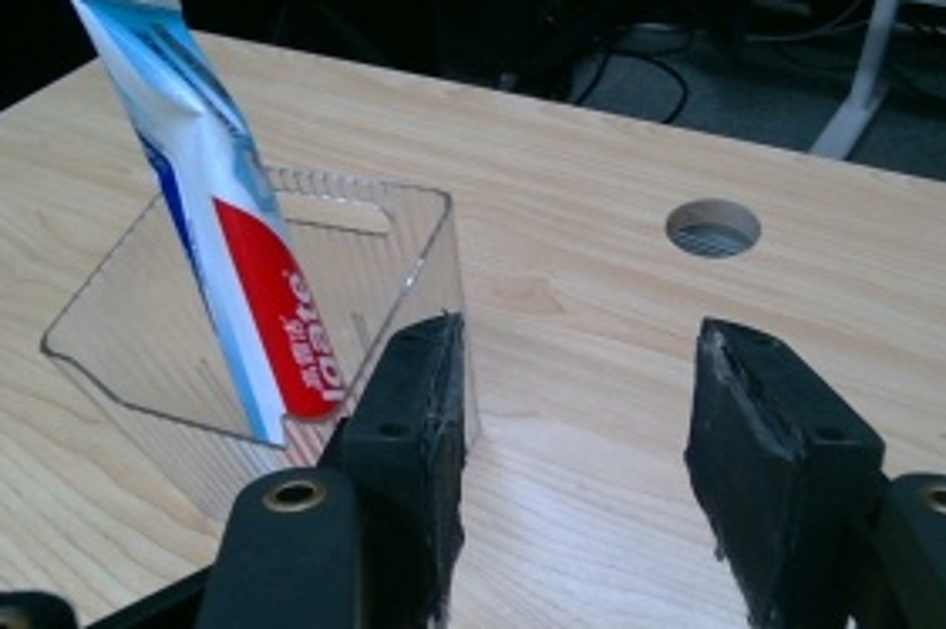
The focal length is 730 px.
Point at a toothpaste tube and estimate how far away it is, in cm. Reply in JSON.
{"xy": [186, 119], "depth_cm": 22.7}
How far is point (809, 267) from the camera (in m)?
0.36
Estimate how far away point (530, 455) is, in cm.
30.5
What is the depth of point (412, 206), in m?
0.24
